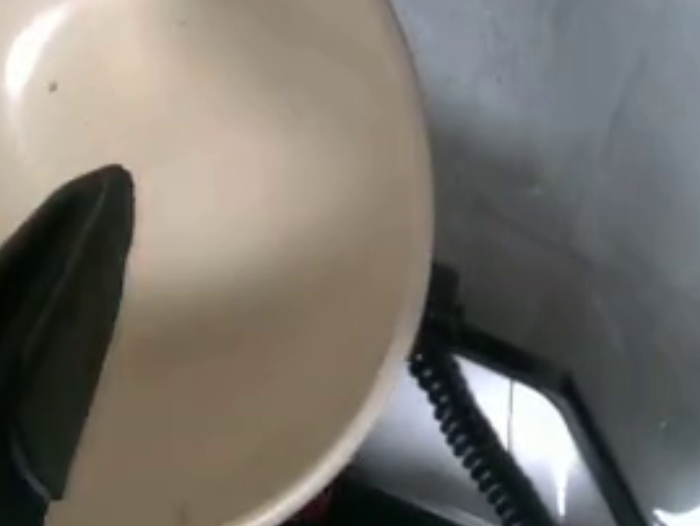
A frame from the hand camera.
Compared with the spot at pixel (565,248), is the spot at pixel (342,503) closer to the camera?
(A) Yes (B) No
(A) Yes
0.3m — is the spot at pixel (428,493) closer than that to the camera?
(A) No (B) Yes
(A) No
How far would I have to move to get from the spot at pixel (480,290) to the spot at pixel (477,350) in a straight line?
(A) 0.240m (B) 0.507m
(A) 0.240m
